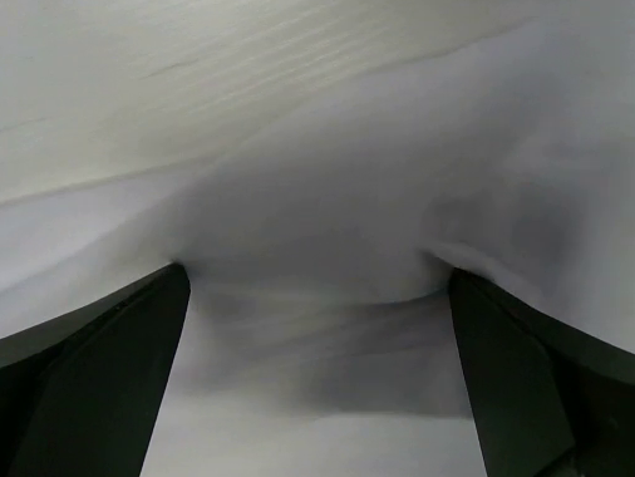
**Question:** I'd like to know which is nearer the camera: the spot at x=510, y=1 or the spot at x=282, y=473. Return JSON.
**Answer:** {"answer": "spot at x=510, y=1"}

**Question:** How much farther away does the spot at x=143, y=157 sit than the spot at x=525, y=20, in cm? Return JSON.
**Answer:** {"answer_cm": 3.0}

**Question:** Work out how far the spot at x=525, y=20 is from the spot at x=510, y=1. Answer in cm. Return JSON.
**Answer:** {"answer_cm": 0.6}

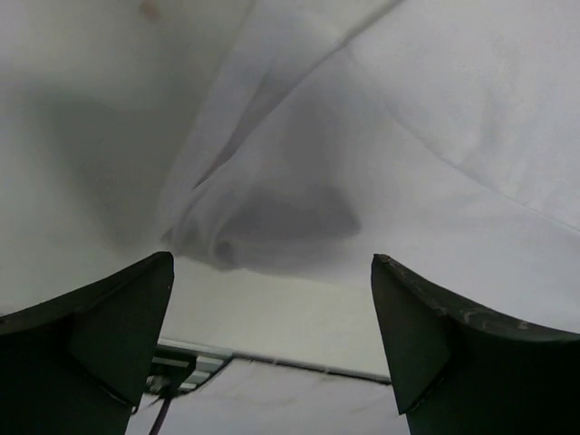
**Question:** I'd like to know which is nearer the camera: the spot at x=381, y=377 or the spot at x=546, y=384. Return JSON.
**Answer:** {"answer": "spot at x=546, y=384"}

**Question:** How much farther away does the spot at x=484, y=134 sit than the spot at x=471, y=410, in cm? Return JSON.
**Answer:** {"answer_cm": 7.4}

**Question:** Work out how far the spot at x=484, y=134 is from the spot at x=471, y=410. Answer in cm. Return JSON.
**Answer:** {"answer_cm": 11.4}

